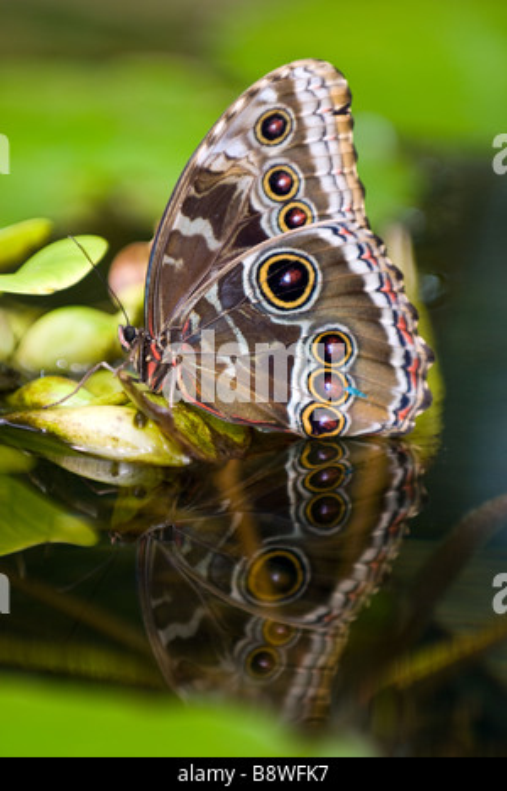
The distance from the camera to the green leaf at <68, 340> comes out to 31 cm.
Measured point to point, the blue morpho butterfly at <279, 278> and the green leaf at <68, 340> are 6 cm apart.
The surface at <377, 651> lies at roughly 21 cm from the camera.
The surface at <377, 651> and the surface at <17, 610> sit about 6 cm from each other.
For the surface at <394, 345> versus the surface at <17, 610>, closer to the camera is the surface at <17, 610>.
Measured from the camera, the blue morpho butterfly at <279, 278> is 28 cm away.
The 3D distance between the surface at <394, 345> and the surface at <364, 372> comes to 1 cm.
Along the camera's viewing axis, the surface at <364, 372> is 29 cm out.
